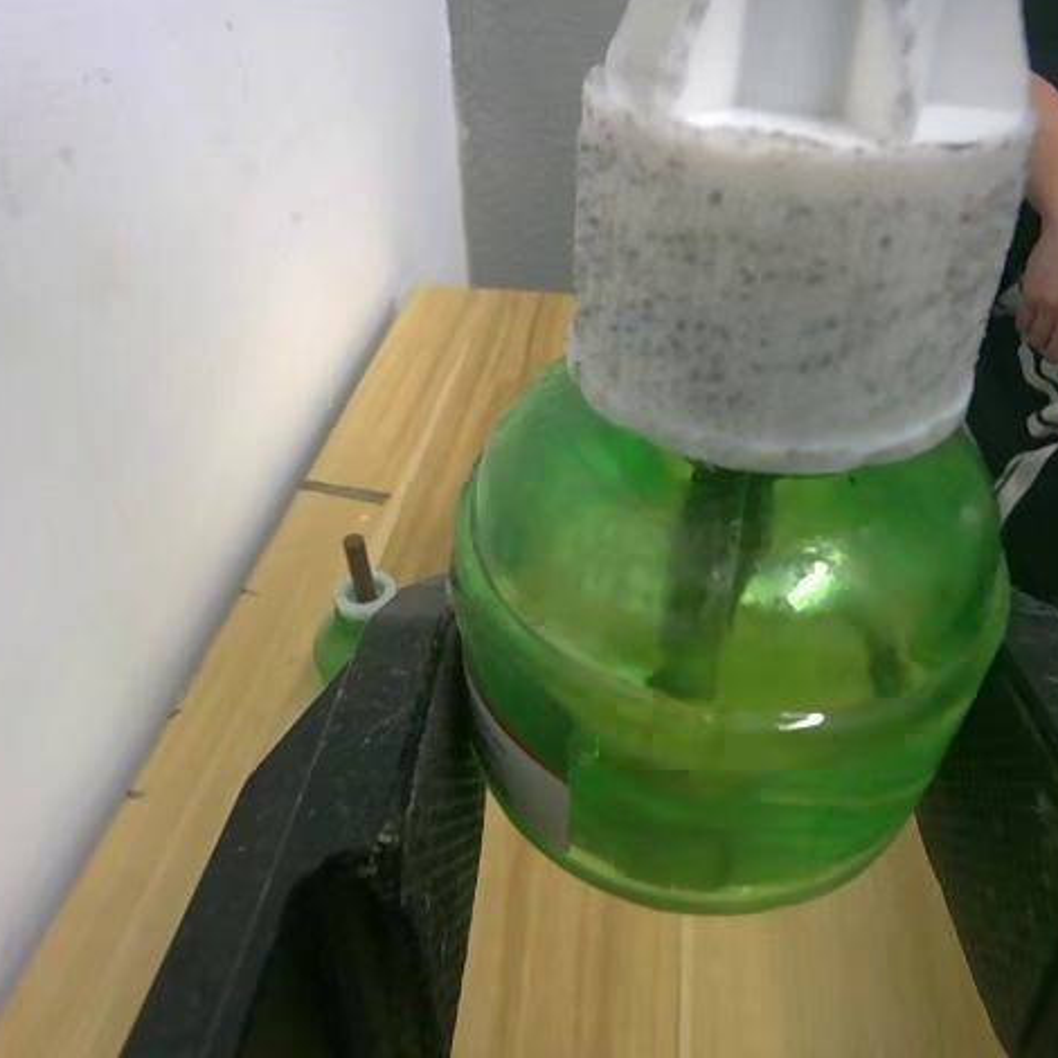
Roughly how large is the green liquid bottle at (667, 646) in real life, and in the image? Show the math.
Actual size ≈ 3.9 cm
Edges: (457, 610), (972, 698)
Size in the image = √((972 - 457)² + (698 - 610)²) = 522 px
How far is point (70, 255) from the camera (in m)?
0.268
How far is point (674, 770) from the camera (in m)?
0.060
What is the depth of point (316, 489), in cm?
42.1
